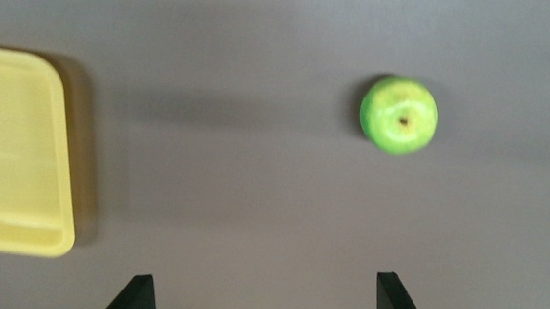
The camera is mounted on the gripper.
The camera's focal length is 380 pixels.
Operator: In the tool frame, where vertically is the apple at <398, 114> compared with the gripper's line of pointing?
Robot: Up: 63 millimetres.
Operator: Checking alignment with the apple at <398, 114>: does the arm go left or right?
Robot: Right.
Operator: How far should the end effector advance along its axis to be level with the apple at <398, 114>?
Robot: 220 millimetres.
